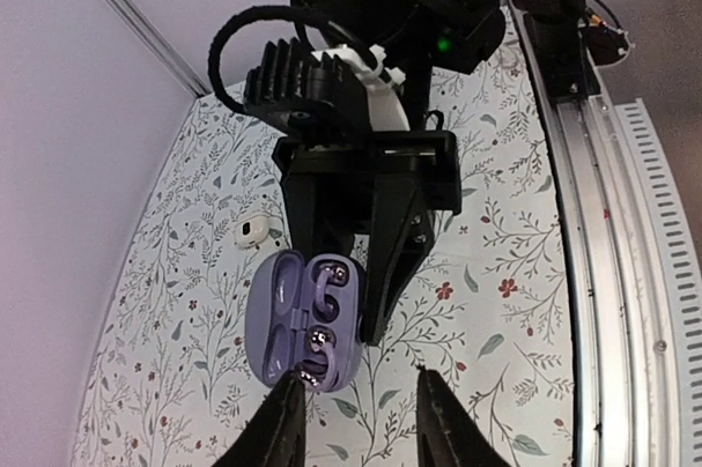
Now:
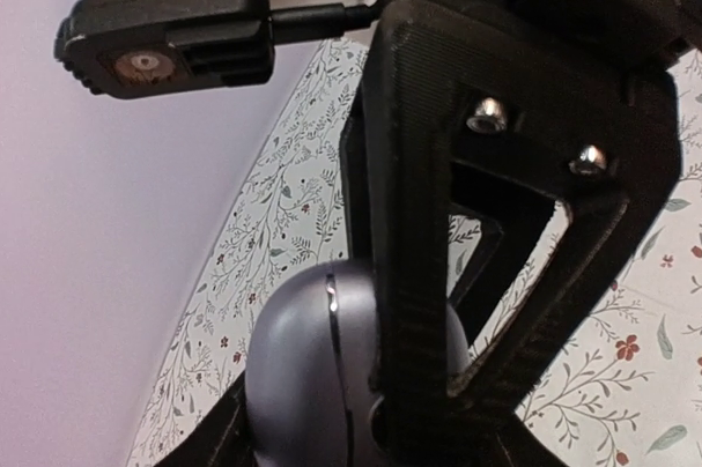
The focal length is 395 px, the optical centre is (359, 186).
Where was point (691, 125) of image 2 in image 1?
[475, 137]
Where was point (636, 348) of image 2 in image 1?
[451, 290]
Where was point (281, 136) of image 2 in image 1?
[163, 191]
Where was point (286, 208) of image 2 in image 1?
[175, 248]
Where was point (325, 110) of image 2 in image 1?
[199, 165]
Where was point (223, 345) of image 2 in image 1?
[137, 369]
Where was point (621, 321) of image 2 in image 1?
[436, 275]
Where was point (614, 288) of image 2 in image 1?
[428, 255]
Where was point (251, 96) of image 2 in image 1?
[135, 158]
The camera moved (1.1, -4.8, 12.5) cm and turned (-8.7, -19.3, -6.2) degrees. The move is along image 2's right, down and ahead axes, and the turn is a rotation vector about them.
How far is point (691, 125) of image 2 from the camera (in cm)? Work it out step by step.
Same point in image 1: (475, 137)
Lens distortion: too large to triangulate
Depth: about 25.2 cm
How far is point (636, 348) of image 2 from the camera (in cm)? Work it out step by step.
Same point in image 1: (451, 290)
Lens distortion: too large to triangulate
Depth: about 21.0 cm
